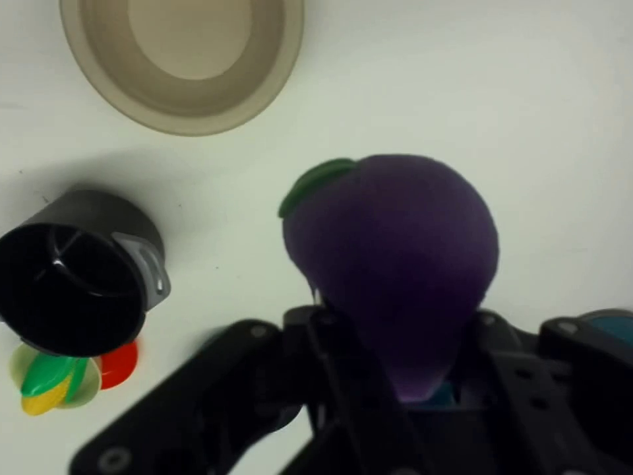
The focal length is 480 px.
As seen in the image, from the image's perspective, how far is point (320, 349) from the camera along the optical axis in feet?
0.362

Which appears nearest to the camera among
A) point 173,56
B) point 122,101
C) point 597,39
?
point 122,101

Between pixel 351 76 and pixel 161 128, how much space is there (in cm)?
14.8

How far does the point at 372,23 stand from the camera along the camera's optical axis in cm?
35.7

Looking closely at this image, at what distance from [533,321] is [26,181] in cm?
48.0

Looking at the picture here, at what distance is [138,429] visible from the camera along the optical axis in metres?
0.086

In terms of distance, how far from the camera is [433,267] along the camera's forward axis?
136 mm

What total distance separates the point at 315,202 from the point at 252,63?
231 millimetres

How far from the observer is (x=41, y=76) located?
0.347 meters

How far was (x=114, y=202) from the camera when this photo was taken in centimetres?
37.2

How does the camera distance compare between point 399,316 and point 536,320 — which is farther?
point 536,320

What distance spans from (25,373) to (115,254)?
0.419 feet

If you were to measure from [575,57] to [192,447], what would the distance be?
409 mm

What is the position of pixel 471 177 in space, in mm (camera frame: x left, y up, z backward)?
(-129, 51, -419)

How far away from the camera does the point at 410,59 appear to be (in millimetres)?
371

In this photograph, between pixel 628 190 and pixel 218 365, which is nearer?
pixel 218 365

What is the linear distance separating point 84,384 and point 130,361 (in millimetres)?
44

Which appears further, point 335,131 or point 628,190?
point 628,190

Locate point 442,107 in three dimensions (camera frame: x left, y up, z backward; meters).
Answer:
(-0.098, 0.102, -0.389)

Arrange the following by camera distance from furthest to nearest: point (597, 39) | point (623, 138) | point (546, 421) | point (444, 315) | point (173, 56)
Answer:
point (623, 138) → point (597, 39) → point (173, 56) → point (444, 315) → point (546, 421)

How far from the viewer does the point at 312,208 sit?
149mm

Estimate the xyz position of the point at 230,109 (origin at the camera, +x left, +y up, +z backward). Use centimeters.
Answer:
(6.1, 9.0, -33.7)

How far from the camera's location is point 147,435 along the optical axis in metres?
0.085
